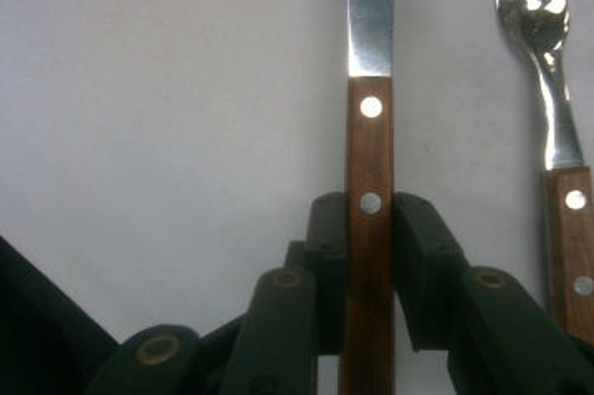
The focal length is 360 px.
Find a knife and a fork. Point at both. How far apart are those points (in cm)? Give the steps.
Knife: pixel (368, 189), depth ≈ 8.6 cm
Fork: pixel (565, 189), depth ≈ 11.4 cm
Gap across the image ≈ 6.5 cm
Depth gap = 11.4 − 8.6 = 2.8 cm
Total distance = √(gap across the image² + depth gap²) = √(6.5² + 2.8²) = 7.1 cm
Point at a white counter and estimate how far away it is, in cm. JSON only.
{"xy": [151, 123], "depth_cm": 13.6}
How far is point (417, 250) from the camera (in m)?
0.071
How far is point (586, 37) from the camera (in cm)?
12.8
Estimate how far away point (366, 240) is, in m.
0.085
